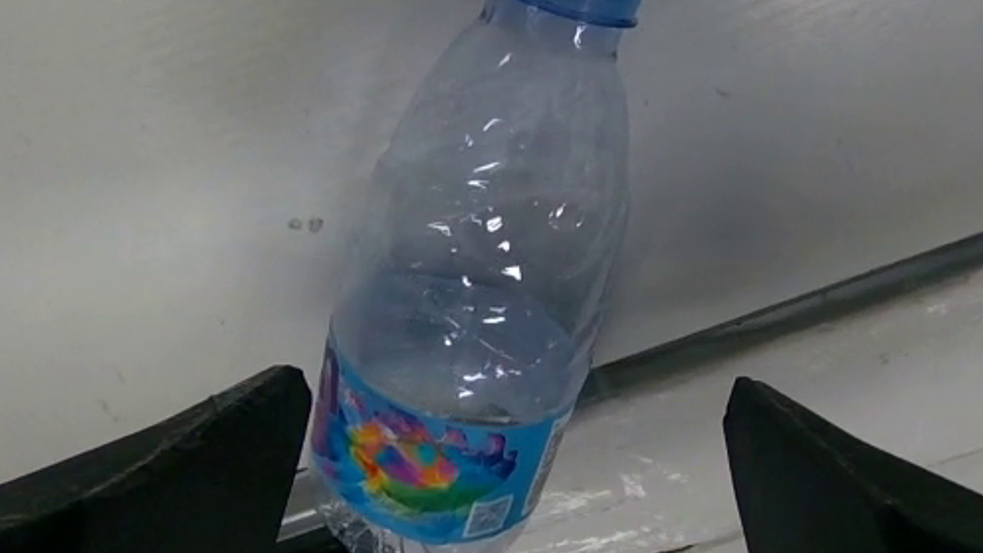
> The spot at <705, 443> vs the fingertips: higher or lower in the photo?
lower
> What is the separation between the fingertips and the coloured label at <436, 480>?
0.040 m
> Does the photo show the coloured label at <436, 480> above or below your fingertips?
below
